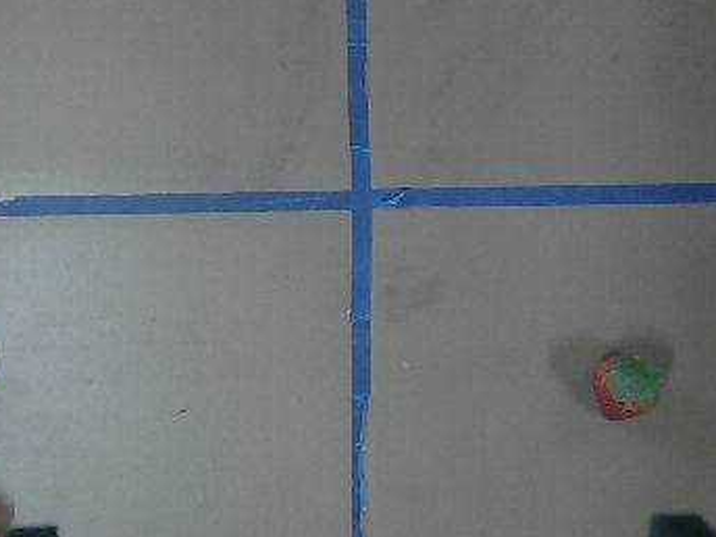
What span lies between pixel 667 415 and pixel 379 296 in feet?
0.52

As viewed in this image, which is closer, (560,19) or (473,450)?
(560,19)

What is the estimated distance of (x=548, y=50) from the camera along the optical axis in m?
0.47

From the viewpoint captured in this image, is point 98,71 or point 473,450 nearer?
point 98,71

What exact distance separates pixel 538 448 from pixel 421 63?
8.14 inches

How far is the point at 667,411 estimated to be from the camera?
0.52 meters

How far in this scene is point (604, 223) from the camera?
49.1 centimetres

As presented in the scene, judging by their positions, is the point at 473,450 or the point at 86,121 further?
the point at 473,450

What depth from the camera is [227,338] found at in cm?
49.3

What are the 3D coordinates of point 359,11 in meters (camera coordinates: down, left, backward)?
(-0.124, -0.001, -0.459)

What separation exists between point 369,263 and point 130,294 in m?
0.12

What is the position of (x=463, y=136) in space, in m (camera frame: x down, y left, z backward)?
(-0.065, -0.051, -0.476)

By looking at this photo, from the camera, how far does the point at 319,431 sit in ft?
1.66

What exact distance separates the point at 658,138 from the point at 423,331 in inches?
5.87

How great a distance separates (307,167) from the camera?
475 millimetres

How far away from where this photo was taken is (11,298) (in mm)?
481

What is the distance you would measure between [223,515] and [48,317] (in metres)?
0.14

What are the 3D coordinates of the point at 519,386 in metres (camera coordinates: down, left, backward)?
(0.059, -0.081, -0.508)

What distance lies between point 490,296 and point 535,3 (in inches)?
5.74

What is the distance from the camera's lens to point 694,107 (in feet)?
1.57

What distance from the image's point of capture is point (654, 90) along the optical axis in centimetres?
47.6
